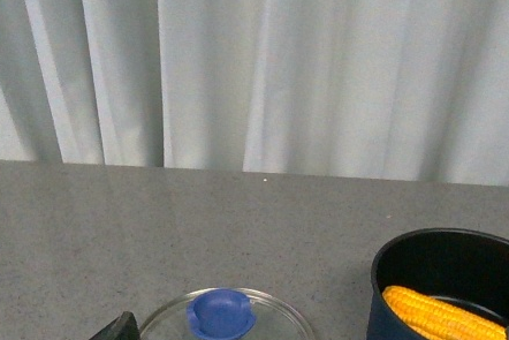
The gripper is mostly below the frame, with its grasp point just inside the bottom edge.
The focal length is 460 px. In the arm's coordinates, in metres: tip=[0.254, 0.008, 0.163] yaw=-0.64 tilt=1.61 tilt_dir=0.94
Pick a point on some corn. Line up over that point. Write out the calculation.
Corn: at (468, 334)
Going straight down, the gripper lands: below the image
Gap right in the image ≈ 0.149 m
Gap up in the image ≈ 0.205 m
Image right, in the arm's axes = (cos(yaw), sin(yaw)) = (cos(-0.64), sin(-0.64)) = (0.802, -0.597)
Image up, in the arm's axes = (-sin(yaw), cos(yaw)) = (0.597, 0.802)
Move = gap right · image right + gap up · image up = 0.149 · (0.802, -0.597) + 0.205 · (0.597, 0.802) = (0.242, 0.075) m
Target = tip + move = (0.254, 0.008) + (0.242, 0.075) = (0.496, 0.083) m
Distance to move = √(0.242² + 0.075²) = 0.253 m
Lined up already (within 0.02 m)? 0.253 ≥ 0.02, so no
